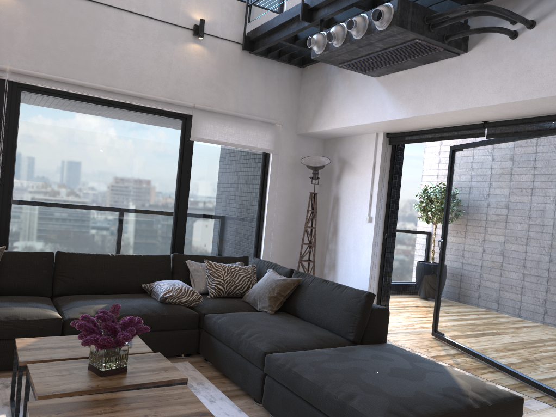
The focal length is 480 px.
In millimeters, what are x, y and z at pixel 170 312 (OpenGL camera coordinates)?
(-800, -774, -3589)

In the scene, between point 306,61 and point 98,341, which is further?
point 306,61

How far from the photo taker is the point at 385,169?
16.0 ft

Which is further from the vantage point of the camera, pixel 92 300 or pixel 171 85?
pixel 171 85

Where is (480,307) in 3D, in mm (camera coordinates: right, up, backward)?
(1892, -929, -4495)

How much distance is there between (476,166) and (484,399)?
2887mm

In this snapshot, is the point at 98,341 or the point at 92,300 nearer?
the point at 98,341

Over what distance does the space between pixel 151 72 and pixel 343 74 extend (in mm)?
1868

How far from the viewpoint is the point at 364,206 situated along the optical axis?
4994 millimetres

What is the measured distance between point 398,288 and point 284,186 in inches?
134

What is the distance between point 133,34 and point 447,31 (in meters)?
2.79

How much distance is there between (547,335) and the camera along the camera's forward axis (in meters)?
3.72

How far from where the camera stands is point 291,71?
5.41 m

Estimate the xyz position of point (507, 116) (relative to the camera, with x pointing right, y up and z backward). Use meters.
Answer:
(1.74, 0.69, -3.67)

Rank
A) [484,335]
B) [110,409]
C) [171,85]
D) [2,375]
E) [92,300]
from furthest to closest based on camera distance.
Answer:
[171,85] > [484,335] > [92,300] > [2,375] > [110,409]

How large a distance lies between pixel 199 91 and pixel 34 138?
158 cm

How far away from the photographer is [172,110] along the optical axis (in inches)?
186

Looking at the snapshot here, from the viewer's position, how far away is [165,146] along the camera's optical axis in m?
4.81

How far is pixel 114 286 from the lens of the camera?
13.1 ft

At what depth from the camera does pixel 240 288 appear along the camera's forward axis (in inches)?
165

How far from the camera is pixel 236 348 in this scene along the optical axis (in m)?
3.16

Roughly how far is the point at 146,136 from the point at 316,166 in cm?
175

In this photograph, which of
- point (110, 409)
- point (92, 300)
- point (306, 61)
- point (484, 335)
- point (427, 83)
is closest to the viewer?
point (110, 409)
